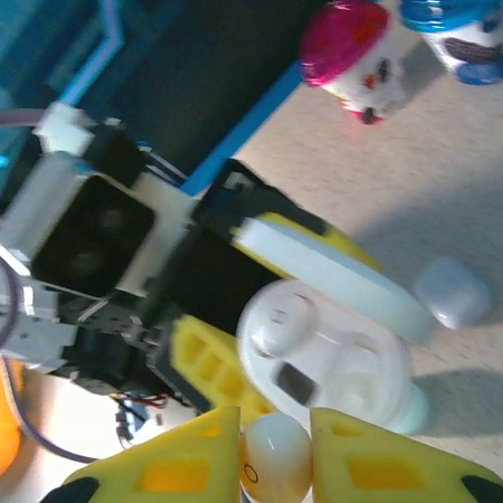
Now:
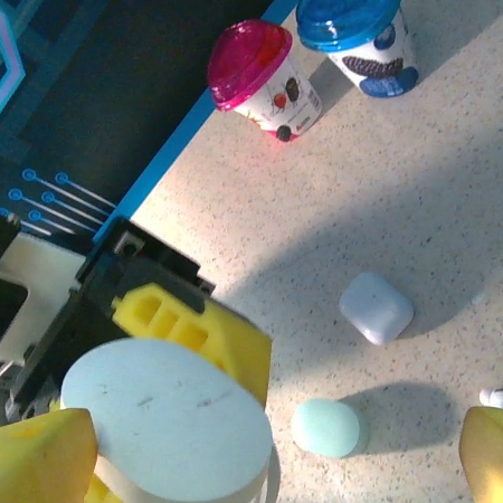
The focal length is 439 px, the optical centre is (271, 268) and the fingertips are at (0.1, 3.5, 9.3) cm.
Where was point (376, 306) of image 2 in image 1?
[453, 292]
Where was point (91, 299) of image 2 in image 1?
[212, 228]
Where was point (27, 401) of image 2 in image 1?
[150, 325]
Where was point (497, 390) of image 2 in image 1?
out of view
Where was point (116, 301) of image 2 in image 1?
[239, 225]
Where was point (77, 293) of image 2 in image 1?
[196, 226]
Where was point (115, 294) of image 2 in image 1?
[237, 222]
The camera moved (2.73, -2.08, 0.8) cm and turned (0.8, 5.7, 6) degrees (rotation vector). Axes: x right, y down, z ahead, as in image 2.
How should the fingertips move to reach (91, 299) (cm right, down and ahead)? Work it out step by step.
Match in image 1: (212, 228)
Lens distortion: small
Without the rotation = (212, 228) rotated by (-0.8, -5.7, -6) degrees = (163, 242)
Shift in x = 163 − 91 = 72 px
Pixels from centre = 163 − 271 = -108 px
Depth = (focal length × move right − pixels from centre × move ahead) / shift = (439 × 2.73 − (-108) × 0.8) / 72 = (1198.47 − (-86.4)) / 72 = 1284.87 / 72 = 17.8 cm
Right of the camera = (x − centre x) × depth / focal length = (91 − 271) × 17.8 / 439 = -7.3 cm
Down from the camera = (y − centre y) × depth / focal length = (299 − 268) × 17.8 / 439 = 1.3 cm
From the fingertips = (right, down, depth) − fingertips = (-7.3, 1.3, 17.8) − (0.1, 3.5, 9.3) = (-7.4, -2.2, 8.5) cm
Between the fingers? no
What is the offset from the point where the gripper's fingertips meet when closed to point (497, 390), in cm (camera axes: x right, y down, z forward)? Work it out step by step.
Match in image 1: out of view, so can't triangulate
Depth by eye ≈ 28.0 cm
Right of the camera ≈ 14.6 cm
Down from the camera ≈ 7.9 cm
From the fingertips = (right, down, depth) − fingertips = (14.6, 7.9, 28.0) − (0.1, 3.5, 9.3) = (14.5, 4.4, 18.7) cm
Between the fingers? no
